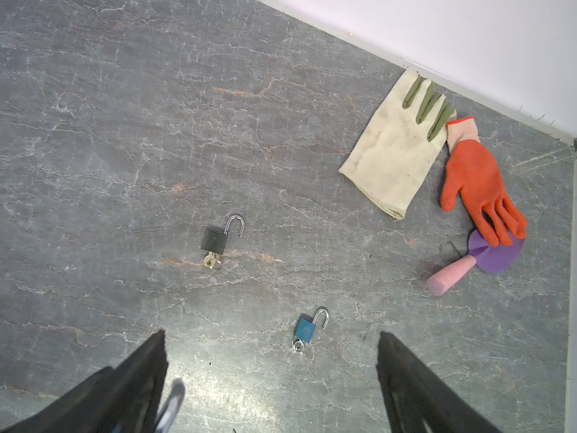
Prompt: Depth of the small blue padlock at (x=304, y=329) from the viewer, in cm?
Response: 35 cm

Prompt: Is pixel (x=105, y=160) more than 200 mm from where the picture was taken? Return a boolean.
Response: True

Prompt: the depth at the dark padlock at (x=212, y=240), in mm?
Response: 339 mm

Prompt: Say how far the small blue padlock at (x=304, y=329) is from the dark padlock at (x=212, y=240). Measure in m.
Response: 0.17 m

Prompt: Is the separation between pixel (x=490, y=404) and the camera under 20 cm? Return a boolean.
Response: False

